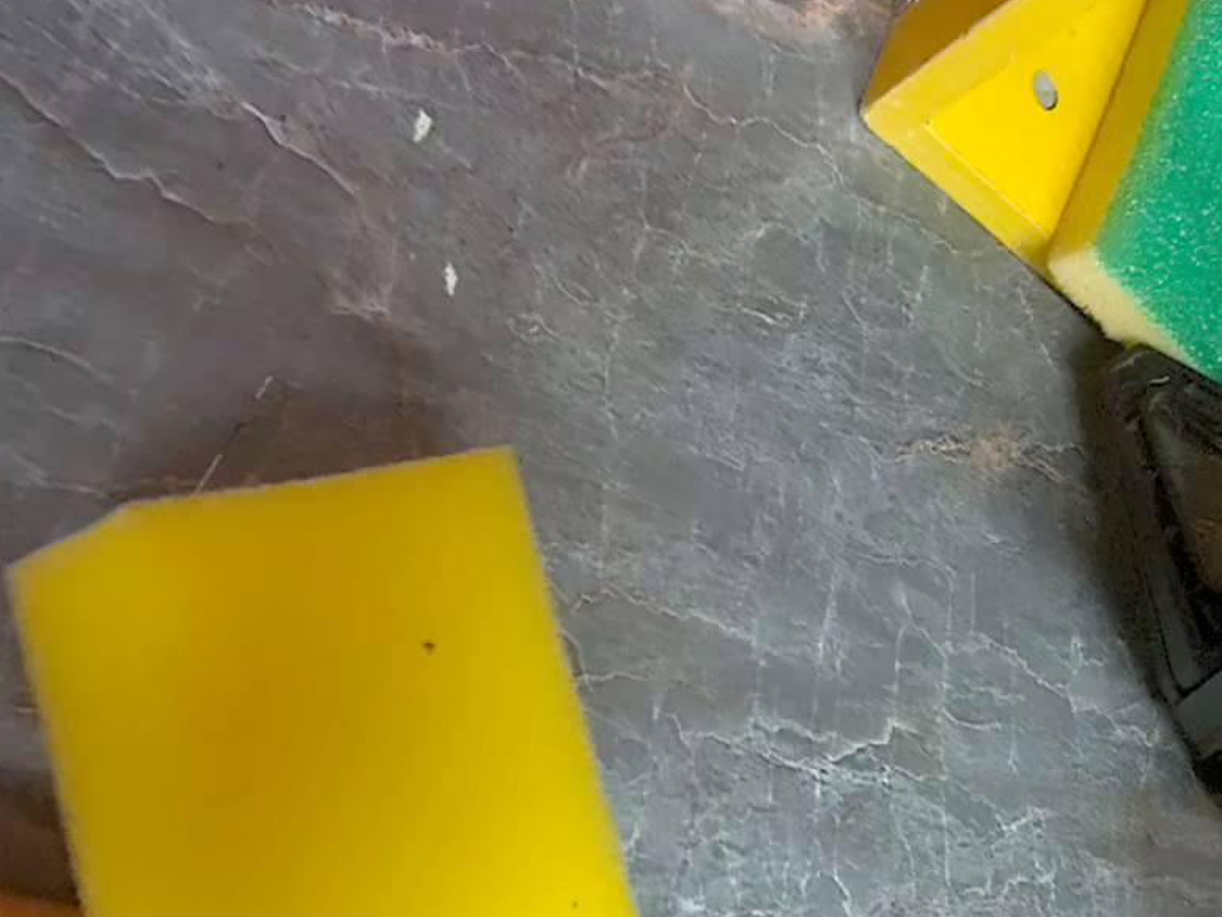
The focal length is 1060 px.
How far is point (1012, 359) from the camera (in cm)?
27.9
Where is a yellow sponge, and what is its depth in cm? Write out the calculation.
Location: (342, 837)
Opposite edges: (86, 906), (596, 767)
Size in pixels = sqrt((596 - 86)**2 + (906 - 767)**2) = 529 px
True size ~ 7.2 cm
Depth = focal length * true size / size in pixels = 1060 * 7.2 / 529 = 14.4 cm
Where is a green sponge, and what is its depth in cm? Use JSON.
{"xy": [1191, 227], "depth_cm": 27.4}
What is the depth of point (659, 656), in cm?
21.7
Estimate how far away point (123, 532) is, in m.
0.127
